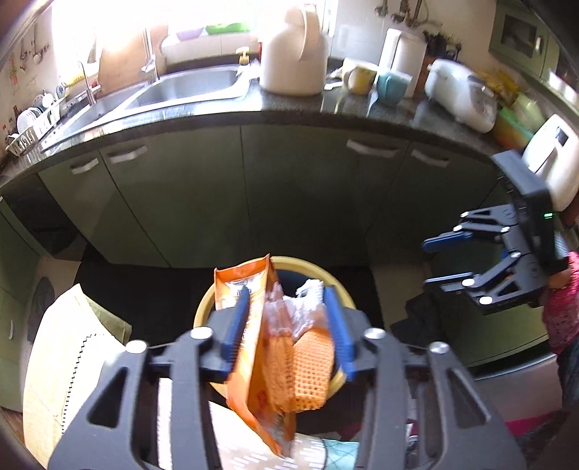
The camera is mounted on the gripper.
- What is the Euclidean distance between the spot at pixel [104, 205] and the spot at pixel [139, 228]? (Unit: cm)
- 16.7 centimetres
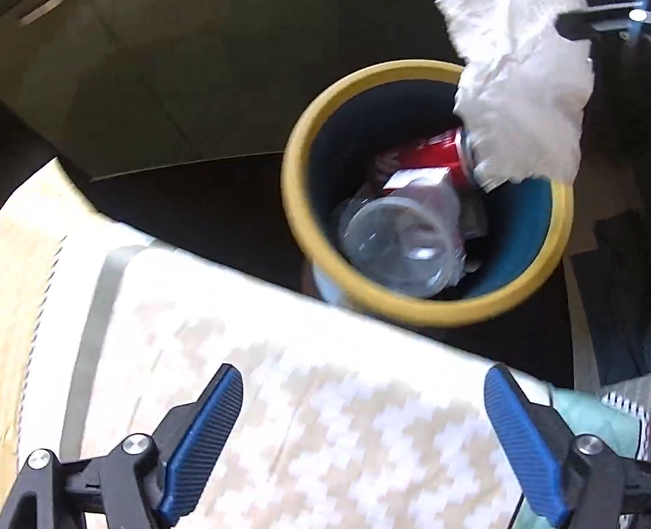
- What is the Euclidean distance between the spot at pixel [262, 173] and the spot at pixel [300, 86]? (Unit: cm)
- 34.0 centimetres
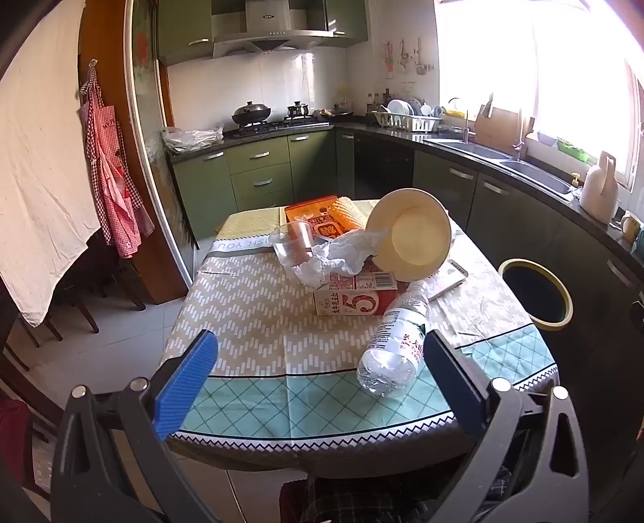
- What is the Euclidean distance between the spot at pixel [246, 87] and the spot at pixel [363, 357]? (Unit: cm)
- 234.5 centimetres
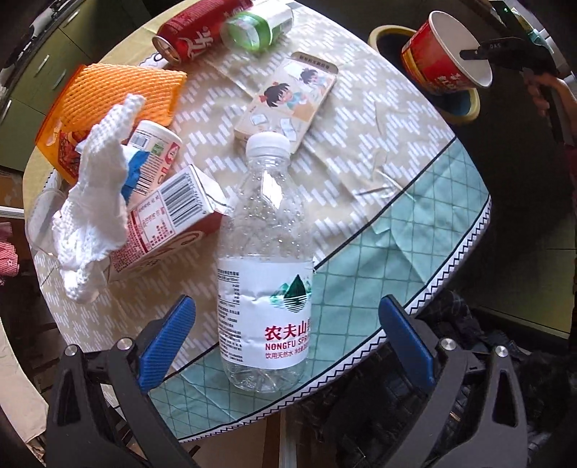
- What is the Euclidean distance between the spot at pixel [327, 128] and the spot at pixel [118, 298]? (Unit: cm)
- 29.6 centimetres
